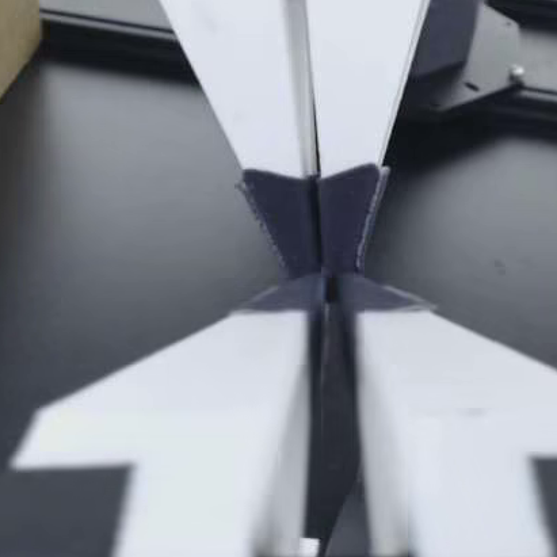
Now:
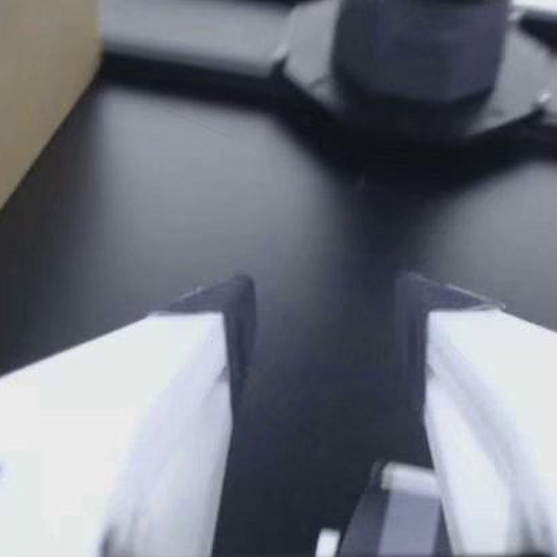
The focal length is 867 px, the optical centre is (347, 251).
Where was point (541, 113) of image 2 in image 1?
[517, 87]
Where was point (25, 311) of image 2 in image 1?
out of view
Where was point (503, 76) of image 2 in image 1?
[475, 50]
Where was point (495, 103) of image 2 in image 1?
[468, 78]
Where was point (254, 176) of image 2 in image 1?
[212, 157]
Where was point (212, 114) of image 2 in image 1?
[165, 92]
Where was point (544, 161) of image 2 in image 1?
[521, 138]
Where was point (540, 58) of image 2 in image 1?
[511, 33]
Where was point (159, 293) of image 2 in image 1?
[109, 283]
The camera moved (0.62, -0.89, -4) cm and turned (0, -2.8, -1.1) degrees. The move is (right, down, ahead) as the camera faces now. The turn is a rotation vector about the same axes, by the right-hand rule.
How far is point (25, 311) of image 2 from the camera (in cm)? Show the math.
Match in image 1: out of view, so can't triangulate
Depth ~ 44.8 cm
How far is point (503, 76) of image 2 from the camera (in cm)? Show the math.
Match in image 1: (475, 50)
Lens distortion: small
Without the rotation = (475, 50) rotated by (0, 2.8, 1.1) degrees = (523, 51)
Parallax in y = 51 - 76 = -25 px
Pixels from centre = 51 - 251 = -200 px
Depth = (focal length * move down - pixels from centre * move ahead) / parallax = (867 * (-0.89) - (-200) * (-4)) / (-25) = (-771.63 - 800) / (-25) = -1571.63 / (-25) = 62.9 cm
